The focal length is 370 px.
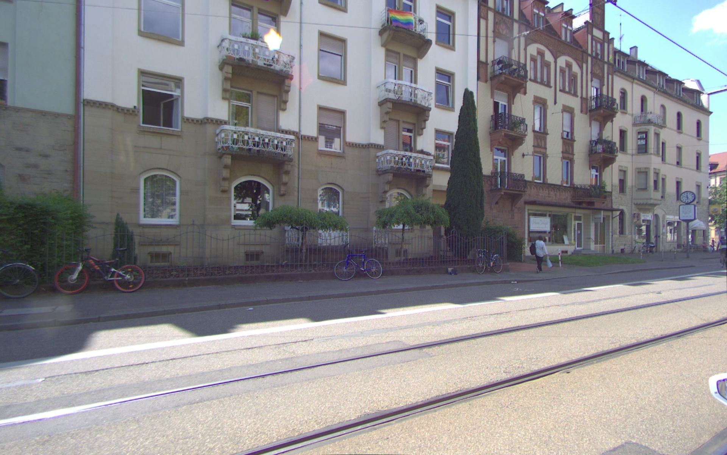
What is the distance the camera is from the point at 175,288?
8.80 metres

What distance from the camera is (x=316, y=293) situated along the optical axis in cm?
887

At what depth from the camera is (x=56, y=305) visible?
23.2 ft

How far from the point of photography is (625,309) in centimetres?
751

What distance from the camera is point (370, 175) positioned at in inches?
751

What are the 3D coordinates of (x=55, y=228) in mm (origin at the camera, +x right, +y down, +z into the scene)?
(-7457, -45, 8956)

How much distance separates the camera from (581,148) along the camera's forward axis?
29731 millimetres

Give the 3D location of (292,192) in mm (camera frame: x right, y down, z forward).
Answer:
(-3354, -1672, 17034)

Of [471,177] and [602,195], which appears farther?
[602,195]

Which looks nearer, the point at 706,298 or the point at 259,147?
the point at 706,298

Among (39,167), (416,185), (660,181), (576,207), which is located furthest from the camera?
(660,181)

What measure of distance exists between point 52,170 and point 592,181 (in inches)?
1387

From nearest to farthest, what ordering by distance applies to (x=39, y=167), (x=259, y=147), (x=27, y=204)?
(x=27, y=204) → (x=39, y=167) → (x=259, y=147)

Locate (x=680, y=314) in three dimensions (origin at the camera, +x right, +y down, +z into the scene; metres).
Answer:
(6.00, 1.54, 7.11)

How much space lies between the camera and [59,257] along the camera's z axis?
8759 mm

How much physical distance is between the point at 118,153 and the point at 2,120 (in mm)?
3216

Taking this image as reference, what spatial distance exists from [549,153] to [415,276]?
20574 mm

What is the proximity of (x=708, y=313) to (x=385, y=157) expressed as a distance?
1448cm

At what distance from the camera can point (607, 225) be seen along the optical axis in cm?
3181

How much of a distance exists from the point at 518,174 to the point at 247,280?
21.4 metres

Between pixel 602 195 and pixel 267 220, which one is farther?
pixel 602 195

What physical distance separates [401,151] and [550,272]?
866cm

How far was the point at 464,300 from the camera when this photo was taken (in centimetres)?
841
